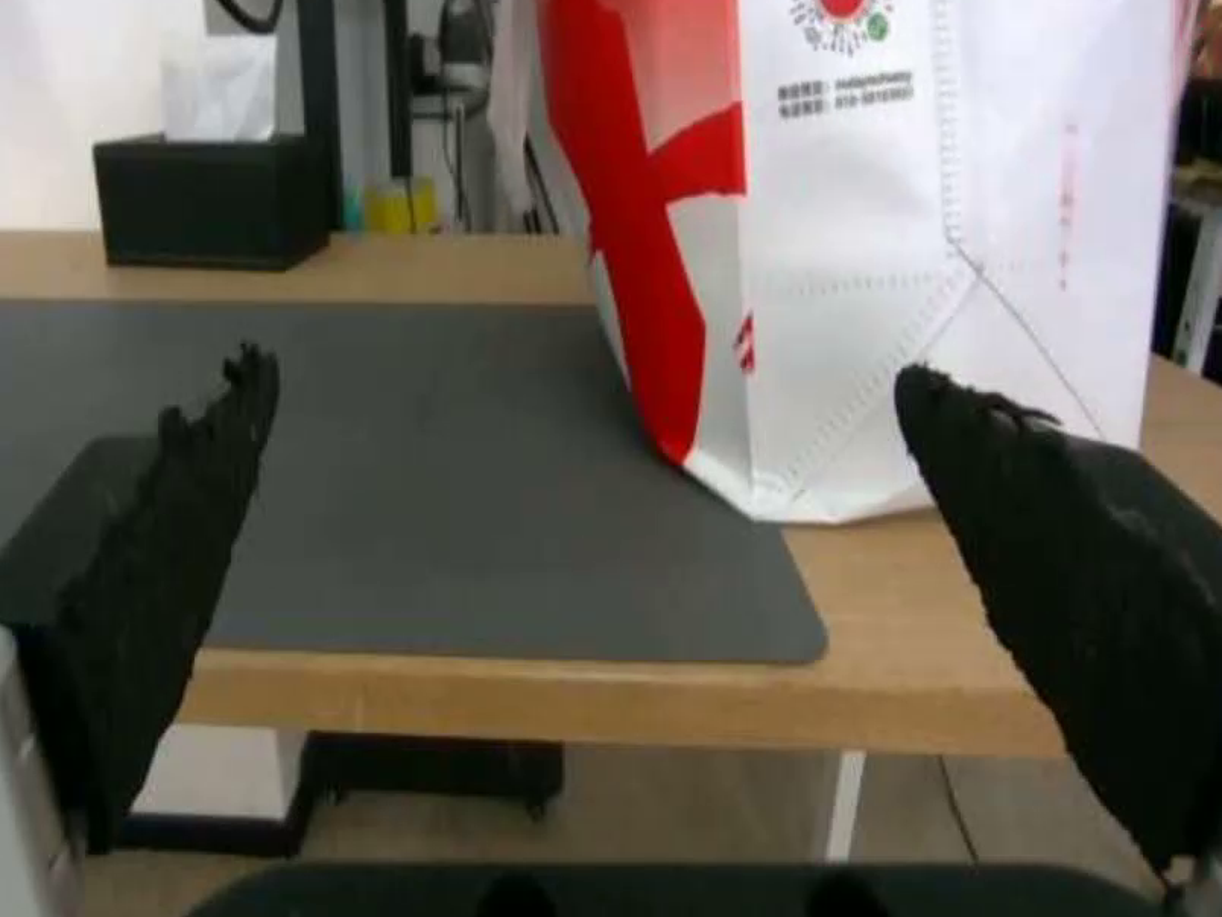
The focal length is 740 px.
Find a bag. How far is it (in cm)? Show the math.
Location: (857, 139)
Edges: (570, 178), (1168, 178)
Span in the image = 1168 - 570 = 598 px
Actual span ~ 27.3 cm
Depth = focal length * actual span / span in the image = 740 * 27.3 / 598 = 33.8 cm
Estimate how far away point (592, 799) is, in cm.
125.2
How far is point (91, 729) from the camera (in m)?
0.073
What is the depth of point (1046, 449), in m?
0.093
